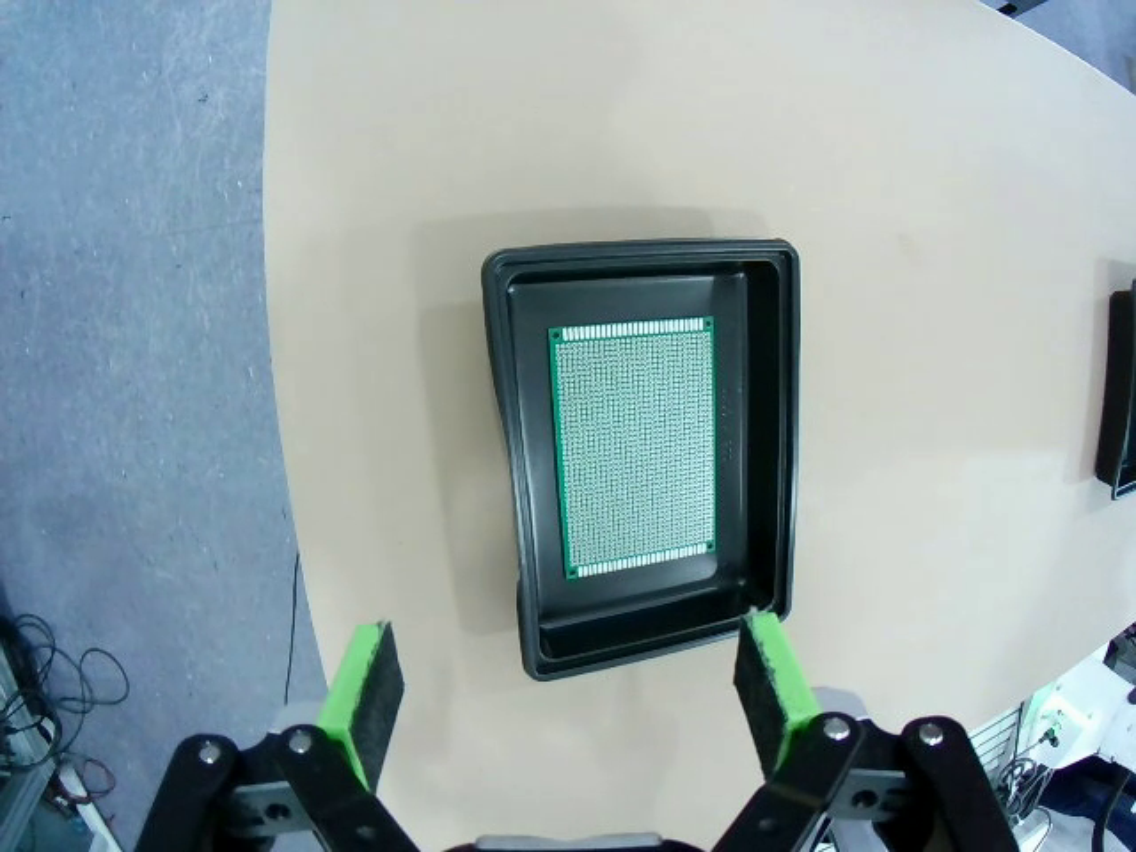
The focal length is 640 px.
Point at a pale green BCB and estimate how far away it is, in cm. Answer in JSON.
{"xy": [634, 449], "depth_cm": 29.6}
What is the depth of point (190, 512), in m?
1.071
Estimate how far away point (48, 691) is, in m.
1.036
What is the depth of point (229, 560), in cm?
111.1
